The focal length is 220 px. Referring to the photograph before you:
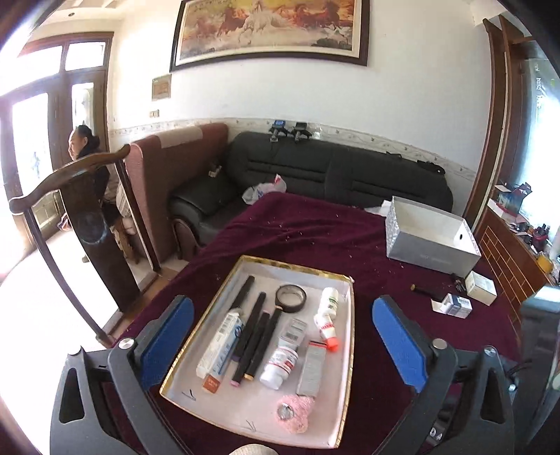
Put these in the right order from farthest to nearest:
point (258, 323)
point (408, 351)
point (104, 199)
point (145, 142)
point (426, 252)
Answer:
point (104, 199), point (145, 142), point (426, 252), point (258, 323), point (408, 351)

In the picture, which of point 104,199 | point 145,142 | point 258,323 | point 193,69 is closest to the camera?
point 258,323

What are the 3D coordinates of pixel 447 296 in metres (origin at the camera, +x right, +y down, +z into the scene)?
(0.387, 0.137, 0.374)

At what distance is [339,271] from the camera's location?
0.474 m

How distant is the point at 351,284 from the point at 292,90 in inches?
64.37

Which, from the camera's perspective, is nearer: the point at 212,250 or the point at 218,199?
the point at 212,250

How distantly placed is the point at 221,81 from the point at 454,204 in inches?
93.17

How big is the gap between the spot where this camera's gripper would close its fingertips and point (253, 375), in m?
0.204

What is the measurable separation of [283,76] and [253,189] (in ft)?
3.242

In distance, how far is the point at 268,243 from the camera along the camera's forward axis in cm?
51.1

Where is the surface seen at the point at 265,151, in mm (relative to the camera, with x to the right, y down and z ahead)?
(-121, -651, 1531)

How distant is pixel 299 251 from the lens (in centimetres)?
52.3

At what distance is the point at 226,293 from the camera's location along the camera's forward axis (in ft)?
1.219

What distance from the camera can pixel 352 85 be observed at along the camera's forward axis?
128.4cm

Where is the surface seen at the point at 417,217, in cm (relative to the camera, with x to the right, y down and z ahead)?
(43.8, -6.3, 59.0)

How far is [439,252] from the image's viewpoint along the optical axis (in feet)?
1.470

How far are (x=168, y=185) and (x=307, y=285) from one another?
1.211 meters

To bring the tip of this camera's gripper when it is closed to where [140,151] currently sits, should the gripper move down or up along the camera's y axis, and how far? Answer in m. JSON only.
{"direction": "up", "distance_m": 0.511}

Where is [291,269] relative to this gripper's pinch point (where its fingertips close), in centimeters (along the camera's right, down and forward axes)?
(2.1, 3.0, 29.1)

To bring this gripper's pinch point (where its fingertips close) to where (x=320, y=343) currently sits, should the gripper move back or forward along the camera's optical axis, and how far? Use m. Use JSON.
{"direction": "forward", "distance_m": 0.161}

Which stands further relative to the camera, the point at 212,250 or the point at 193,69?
the point at 193,69

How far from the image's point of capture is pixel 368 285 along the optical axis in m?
0.440

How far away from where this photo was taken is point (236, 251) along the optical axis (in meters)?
0.474

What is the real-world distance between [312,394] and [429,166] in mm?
1756

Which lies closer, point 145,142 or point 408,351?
point 408,351

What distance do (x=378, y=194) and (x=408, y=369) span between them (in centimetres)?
154.1

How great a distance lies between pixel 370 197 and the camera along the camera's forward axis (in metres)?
1.426
